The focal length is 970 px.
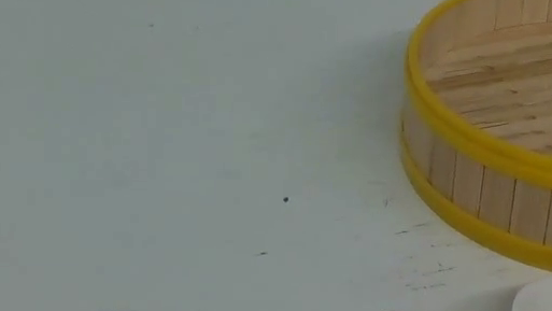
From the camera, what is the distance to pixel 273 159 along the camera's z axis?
0.586 m

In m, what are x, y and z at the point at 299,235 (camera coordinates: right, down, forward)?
(0.013, 0.043, 0.532)

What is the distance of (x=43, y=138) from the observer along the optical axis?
0.612m

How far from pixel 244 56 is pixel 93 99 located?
112 mm

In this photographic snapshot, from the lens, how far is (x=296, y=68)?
66.5 centimetres

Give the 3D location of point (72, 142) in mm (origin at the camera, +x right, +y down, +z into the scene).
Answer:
(-128, -8, 607)

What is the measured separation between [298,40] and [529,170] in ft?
0.827

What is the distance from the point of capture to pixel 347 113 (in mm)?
622

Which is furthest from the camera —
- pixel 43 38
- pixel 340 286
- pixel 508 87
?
pixel 43 38

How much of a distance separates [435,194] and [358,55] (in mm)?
166

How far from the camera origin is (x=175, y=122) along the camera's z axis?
62.0cm

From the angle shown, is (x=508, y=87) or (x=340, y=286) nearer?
(x=340, y=286)

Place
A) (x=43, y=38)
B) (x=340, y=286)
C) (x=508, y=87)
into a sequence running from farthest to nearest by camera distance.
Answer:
(x=43, y=38) > (x=508, y=87) > (x=340, y=286)

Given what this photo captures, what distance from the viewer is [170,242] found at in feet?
1.741

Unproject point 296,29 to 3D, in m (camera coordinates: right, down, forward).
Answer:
(0.015, -0.092, 0.707)

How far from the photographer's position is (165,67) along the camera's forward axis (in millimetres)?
674

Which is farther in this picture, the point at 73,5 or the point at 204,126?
the point at 73,5

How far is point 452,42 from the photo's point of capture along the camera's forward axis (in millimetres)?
613

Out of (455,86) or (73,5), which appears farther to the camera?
(73,5)

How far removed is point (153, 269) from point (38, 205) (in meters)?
0.092

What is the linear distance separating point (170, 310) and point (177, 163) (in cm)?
12.1

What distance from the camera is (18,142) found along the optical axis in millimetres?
609

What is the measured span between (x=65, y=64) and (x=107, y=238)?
0.192 metres
